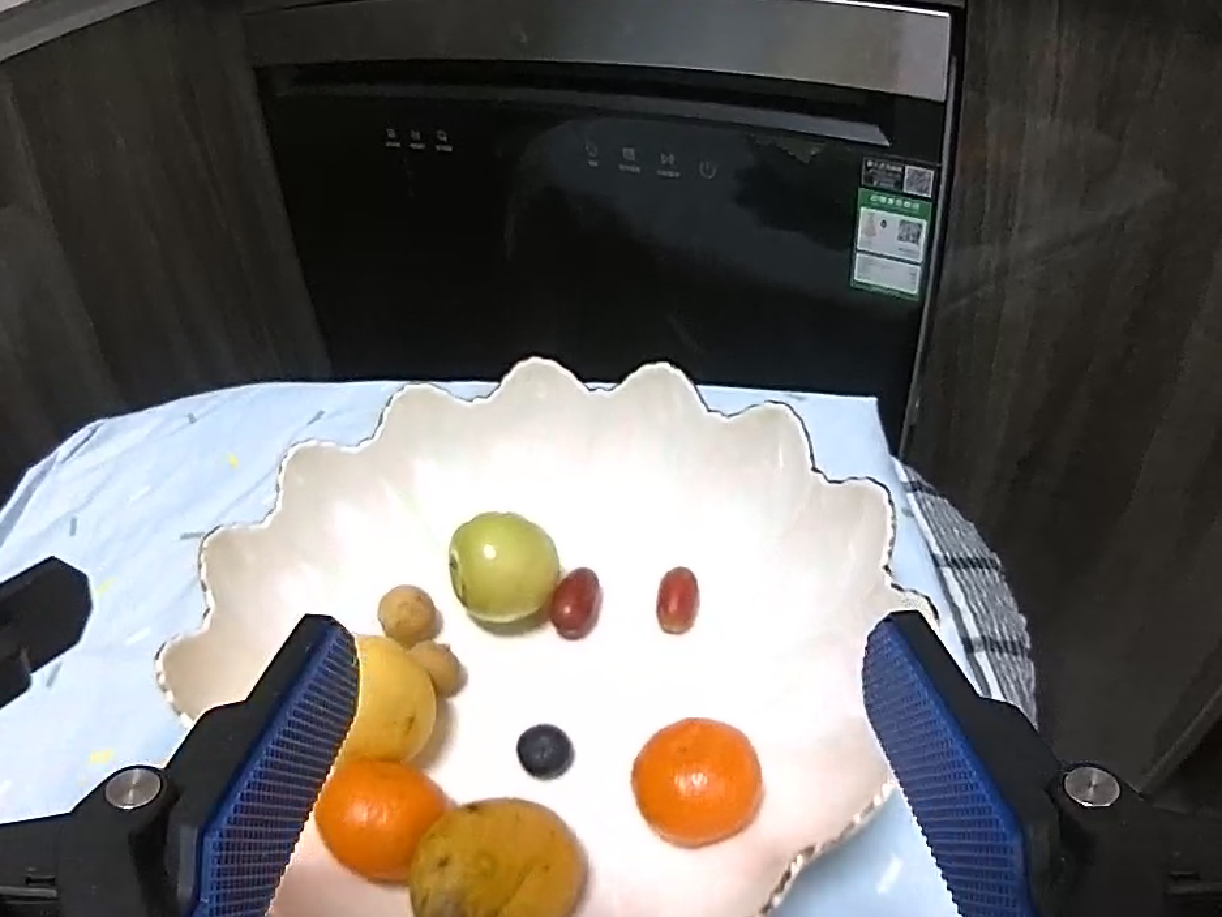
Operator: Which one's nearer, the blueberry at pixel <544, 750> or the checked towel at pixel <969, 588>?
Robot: the blueberry
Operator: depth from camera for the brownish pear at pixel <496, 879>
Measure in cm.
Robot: 20.0 cm
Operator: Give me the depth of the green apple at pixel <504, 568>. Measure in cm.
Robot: 32.0 cm
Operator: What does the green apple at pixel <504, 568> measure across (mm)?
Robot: 46 mm
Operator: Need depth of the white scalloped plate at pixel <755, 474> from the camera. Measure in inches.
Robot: 13.6 in
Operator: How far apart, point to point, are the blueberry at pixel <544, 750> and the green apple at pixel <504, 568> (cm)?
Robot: 7.7 cm
